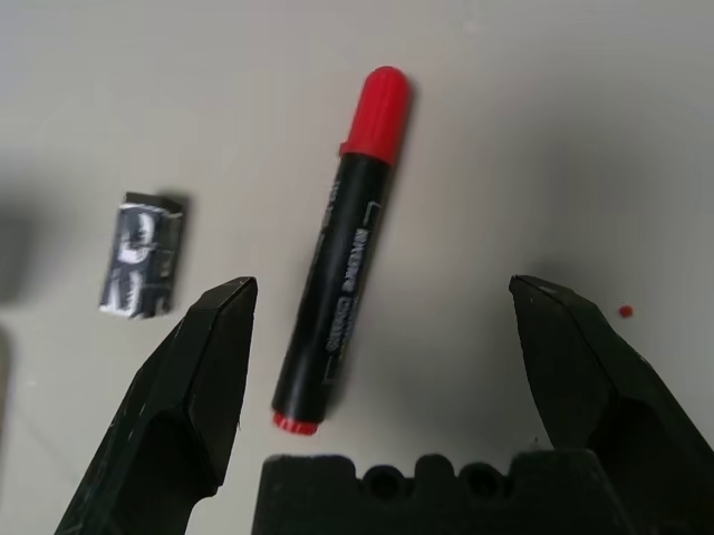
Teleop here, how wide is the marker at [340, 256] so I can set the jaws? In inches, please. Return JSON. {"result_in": 0.8}
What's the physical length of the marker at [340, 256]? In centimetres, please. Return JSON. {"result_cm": 12.5}
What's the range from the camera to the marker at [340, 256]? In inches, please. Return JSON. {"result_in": 5.6}
